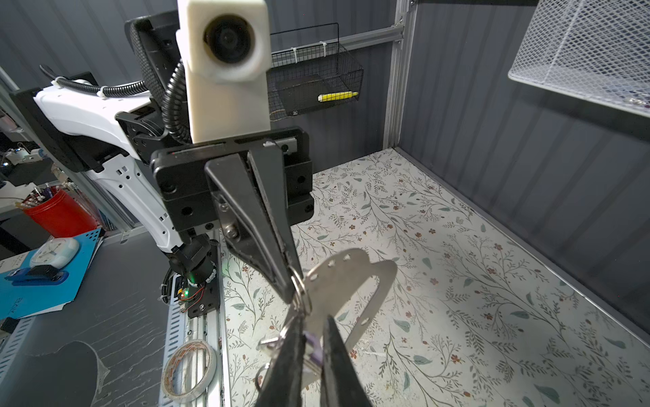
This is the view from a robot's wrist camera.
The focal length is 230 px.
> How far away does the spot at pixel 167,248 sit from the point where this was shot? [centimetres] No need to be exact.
47 centimetres or so.
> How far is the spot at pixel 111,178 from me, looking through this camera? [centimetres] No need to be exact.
I'd estimate 39 centimetres.
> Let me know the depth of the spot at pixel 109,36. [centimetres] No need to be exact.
That's 51 centimetres.
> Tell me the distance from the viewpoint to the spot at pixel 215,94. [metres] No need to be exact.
Maybe 0.13 metres.
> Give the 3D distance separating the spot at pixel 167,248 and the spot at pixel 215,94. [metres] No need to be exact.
Looks like 0.45 metres.
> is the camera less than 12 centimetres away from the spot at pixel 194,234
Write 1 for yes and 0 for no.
0
